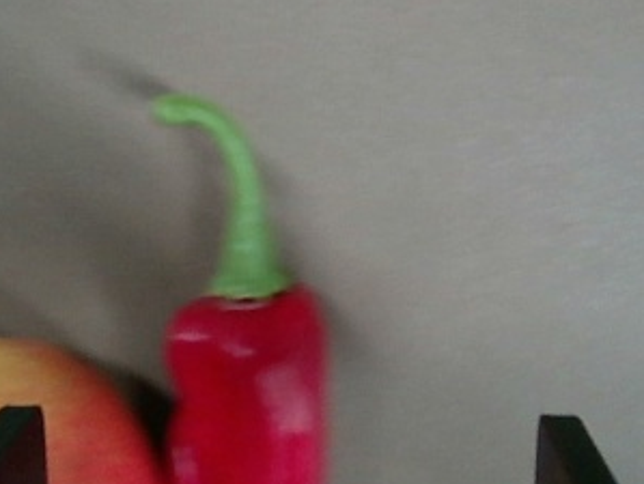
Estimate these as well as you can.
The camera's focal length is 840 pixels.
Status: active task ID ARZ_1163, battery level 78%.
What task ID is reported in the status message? ARZ_1163
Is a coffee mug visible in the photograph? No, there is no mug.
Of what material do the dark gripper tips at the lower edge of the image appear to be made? Possibly black plastic or rubber.
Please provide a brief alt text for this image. A red pepper with a curved green stem lies beside a rounded red and yellow object on a plain greyish surface.
Camera-to-red chili pepper at (240, 461) range? 7.2 in
